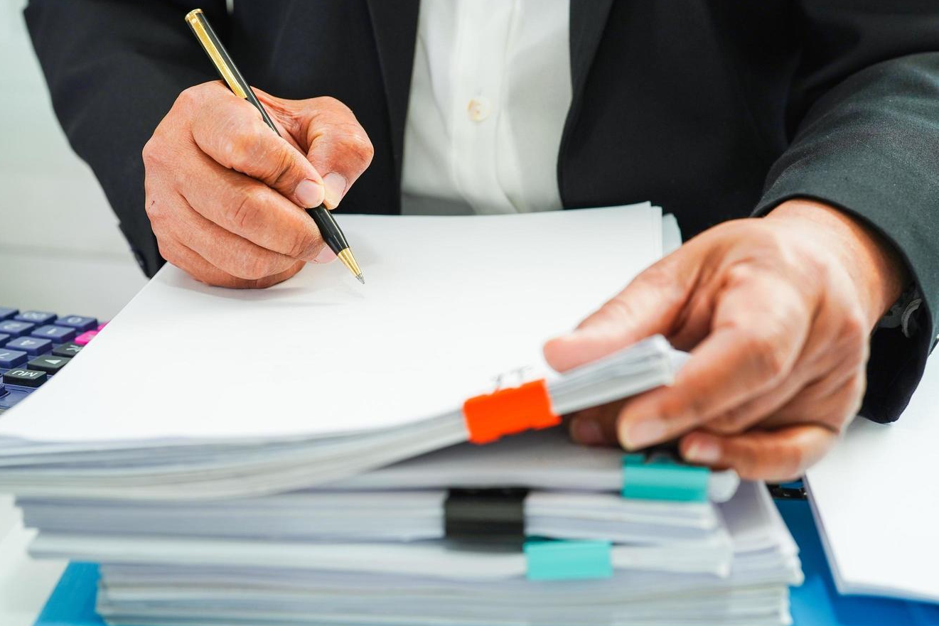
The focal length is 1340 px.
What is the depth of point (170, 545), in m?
0.47
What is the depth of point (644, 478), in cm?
44.6
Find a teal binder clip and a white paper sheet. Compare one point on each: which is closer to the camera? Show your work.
Teal binder clip: pixel (567, 559), depth ≈ 44.8 cm
White paper sheet: pixel (341, 335), depth ≈ 55.7 cm
Compare the depths: 44.8 < 55.7
Answer: teal binder clip
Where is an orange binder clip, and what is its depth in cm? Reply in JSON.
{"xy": [509, 412], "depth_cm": 44.4}
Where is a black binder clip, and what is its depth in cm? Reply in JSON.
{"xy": [485, 516], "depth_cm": 45.3}
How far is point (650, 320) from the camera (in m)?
0.47
